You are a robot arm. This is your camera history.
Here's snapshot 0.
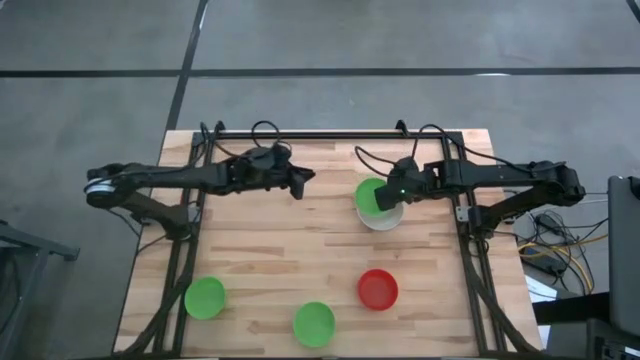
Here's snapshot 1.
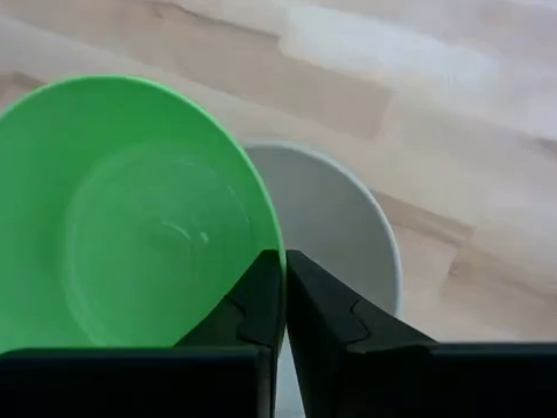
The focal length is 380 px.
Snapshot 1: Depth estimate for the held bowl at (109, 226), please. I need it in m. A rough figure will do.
0.14 meters
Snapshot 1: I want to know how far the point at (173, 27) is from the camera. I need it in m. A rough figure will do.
0.31 meters
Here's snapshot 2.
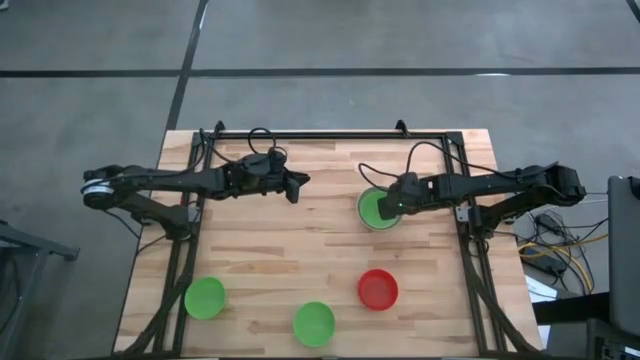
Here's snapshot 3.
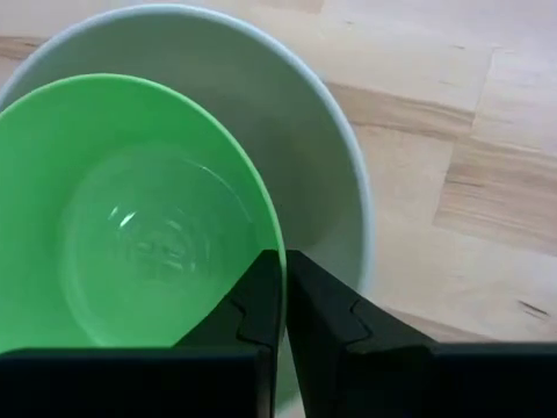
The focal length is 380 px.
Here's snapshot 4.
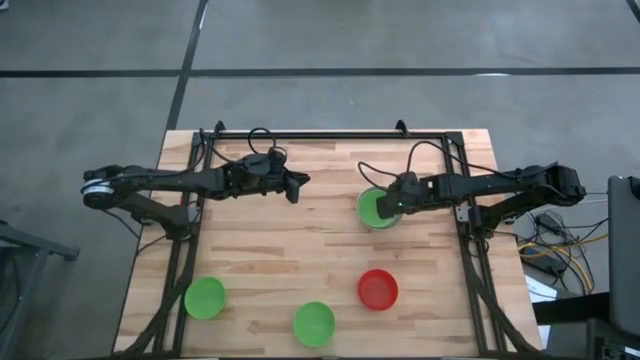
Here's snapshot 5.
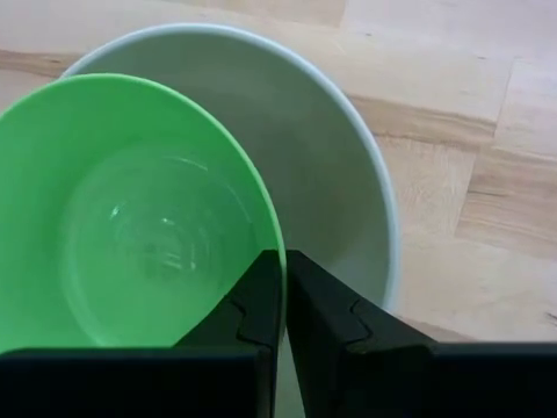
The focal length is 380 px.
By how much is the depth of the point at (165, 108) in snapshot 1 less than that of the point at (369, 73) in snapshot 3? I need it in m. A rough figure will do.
0.07 meters
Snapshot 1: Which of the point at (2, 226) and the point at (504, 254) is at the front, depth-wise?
the point at (2, 226)
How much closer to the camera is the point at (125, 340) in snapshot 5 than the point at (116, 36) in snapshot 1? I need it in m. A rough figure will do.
0.17 meters
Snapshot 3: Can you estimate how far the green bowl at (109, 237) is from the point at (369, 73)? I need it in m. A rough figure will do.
0.14 meters
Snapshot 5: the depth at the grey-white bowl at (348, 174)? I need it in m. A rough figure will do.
0.19 meters
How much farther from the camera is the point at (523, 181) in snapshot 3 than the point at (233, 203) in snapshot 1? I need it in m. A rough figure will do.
0.04 meters
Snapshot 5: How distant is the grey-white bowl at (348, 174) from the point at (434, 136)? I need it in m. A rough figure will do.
0.04 meters
